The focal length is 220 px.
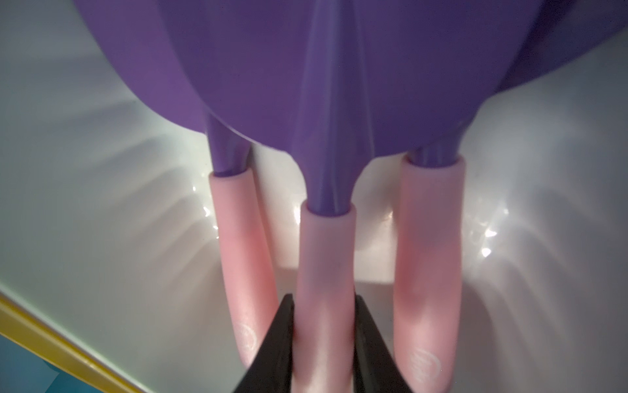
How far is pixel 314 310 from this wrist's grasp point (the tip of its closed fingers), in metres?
0.026

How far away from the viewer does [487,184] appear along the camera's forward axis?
0.072 metres

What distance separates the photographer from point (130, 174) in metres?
0.086

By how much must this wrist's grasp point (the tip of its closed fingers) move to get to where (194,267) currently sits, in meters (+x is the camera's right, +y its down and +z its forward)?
(-0.064, -0.011, 0.022)

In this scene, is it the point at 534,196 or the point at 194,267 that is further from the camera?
the point at 194,267

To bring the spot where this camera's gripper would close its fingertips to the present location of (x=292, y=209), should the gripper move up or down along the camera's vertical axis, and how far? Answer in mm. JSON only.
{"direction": "up", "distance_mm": 41}

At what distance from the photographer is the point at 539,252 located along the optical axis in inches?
2.66

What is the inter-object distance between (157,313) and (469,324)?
14.1cm

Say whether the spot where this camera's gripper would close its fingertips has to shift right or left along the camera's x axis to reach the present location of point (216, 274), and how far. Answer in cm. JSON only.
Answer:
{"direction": "left", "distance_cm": 5.7}

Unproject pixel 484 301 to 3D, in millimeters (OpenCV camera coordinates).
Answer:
(71, 46, 93)

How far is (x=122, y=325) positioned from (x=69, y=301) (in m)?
0.023

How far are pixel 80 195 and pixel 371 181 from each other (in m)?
0.101

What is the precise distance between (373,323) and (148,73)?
0.353 feet

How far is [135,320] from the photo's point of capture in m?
0.093

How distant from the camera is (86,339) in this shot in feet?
0.260

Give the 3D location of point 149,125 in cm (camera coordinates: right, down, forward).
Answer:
(-6.7, -2.3, 9.0)

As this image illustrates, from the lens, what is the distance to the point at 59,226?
0.229ft

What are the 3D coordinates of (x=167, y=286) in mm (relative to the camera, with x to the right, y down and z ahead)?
(-70, 44, 104)

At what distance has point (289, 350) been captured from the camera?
7.4 centimetres

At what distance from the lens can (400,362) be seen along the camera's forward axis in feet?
0.277

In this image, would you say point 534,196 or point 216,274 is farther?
point 216,274

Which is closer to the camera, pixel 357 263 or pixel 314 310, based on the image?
pixel 314 310

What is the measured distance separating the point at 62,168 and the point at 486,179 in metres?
0.135

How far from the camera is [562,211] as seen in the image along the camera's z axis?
0.060m

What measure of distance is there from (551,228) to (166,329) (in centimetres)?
15.3
